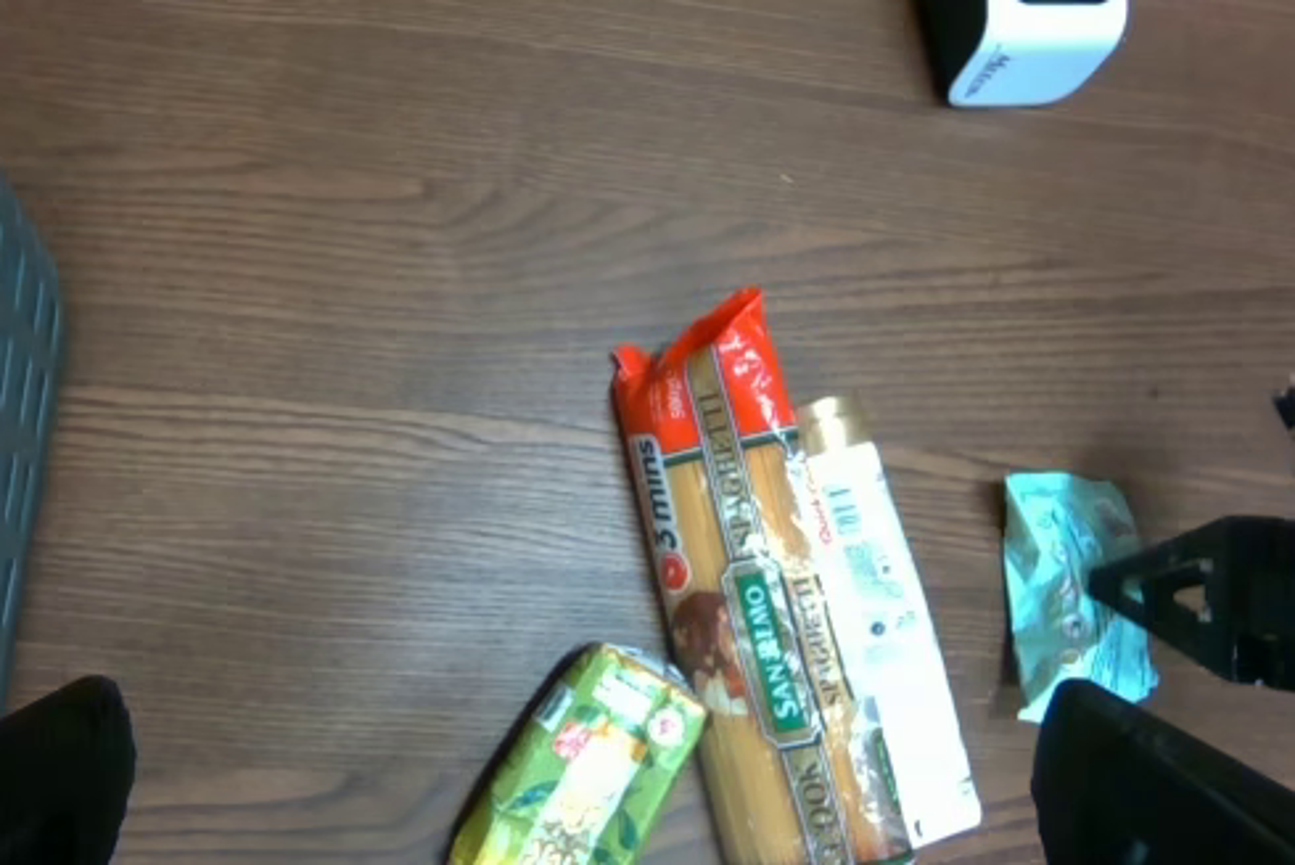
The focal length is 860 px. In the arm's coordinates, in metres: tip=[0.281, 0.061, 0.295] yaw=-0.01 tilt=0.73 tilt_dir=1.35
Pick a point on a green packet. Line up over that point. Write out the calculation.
Green packet: pixel (551, 839)
Where the gripper would land: (440, 667)
Gap right in the picture ~ 0.046 m
Gap up in the picture ~ -0.067 m
Picture right, in the arm's axes = (cos(yaw), sin(yaw)) = (cos(-0.01), sin(-0.01)) = (1.000, -0.010)
Picture up, in the arm's axes = (-sin(yaw), cos(yaw)) = (0.010, 1.000)
Move = gap right * picture right + gap up * picture up = 0.046 * (1.000, -0.010) + (-0.067) * (0.010, 1.000) = (0.045, -0.067) m
New position = tip + move = (0.281, 0.061) + (0.045, -0.067) = (0.326, -0.006) m
Distance to move = sqrt(0.045**2 + (-0.067)**2) = 0.081 m
Lined up to begin with (within 0.02 m)? 0.081 >= 0.02, so no
